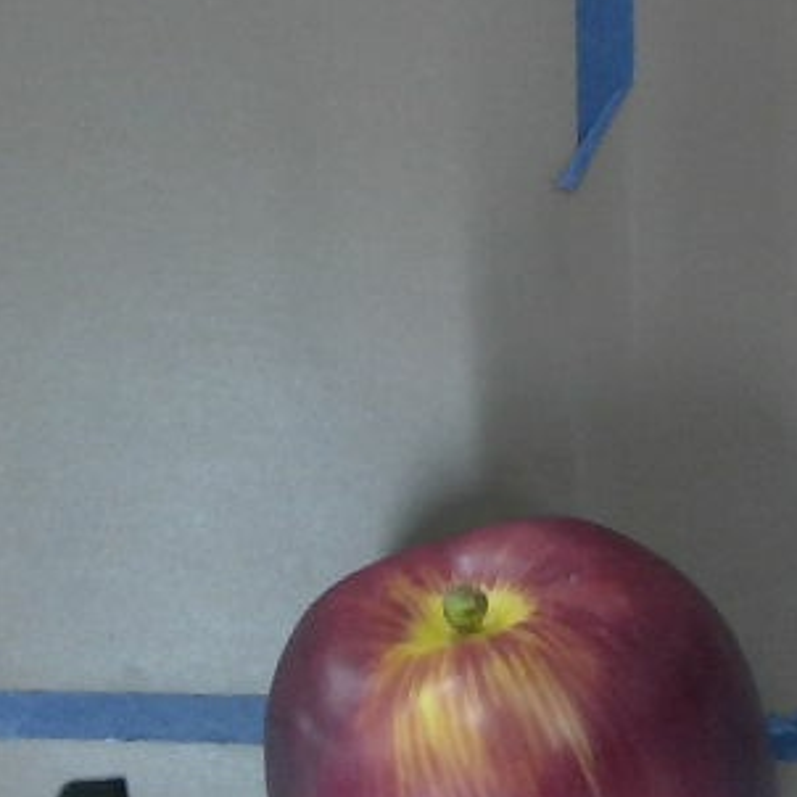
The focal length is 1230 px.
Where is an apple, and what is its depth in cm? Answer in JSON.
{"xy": [521, 774], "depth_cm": 15.9}
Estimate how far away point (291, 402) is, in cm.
22.4
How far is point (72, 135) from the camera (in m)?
0.224
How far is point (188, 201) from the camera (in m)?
0.223
